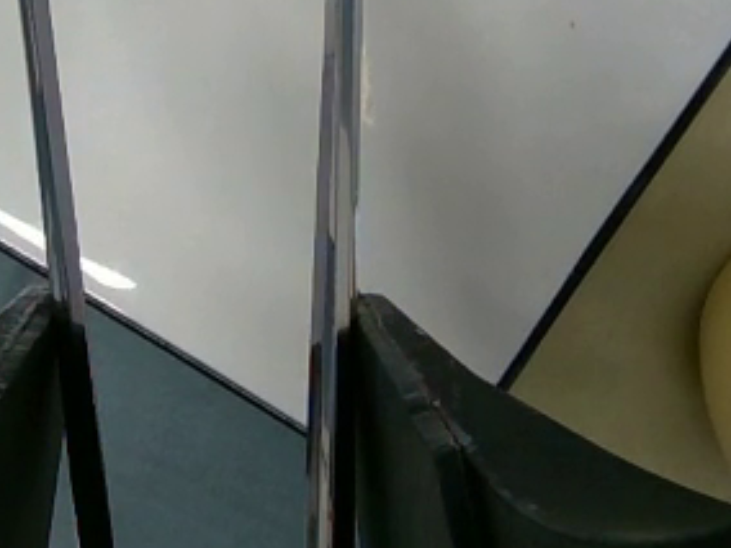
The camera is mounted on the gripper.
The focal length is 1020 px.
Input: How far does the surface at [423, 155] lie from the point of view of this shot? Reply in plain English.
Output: Measured from the camera, the surface at [423, 155] is 0.245 m away.
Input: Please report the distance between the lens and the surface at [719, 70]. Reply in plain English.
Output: The surface at [719, 70] appears at a camera distance of 0.240 m.
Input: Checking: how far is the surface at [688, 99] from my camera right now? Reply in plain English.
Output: The surface at [688, 99] lies at roughly 0.242 m from the camera.
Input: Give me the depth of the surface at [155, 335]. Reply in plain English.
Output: The surface at [155, 335] appears at a camera distance of 0.260 m.
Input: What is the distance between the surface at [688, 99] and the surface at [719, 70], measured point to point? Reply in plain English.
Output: The Euclidean distance from the surface at [688, 99] to the surface at [719, 70] measures 0.009 m.
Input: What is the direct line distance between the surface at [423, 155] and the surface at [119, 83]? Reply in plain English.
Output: A string stretched from the surface at [423, 155] to the surface at [119, 83] would measure 0.075 m.
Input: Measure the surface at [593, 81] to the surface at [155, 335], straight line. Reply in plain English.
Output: The segment joining the surface at [593, 81] and the surface at [155, 335] has a length of 0.124 m.
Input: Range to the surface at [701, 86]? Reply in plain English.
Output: The distance from the camera to the surface at [701, 86] is 0.242 m.
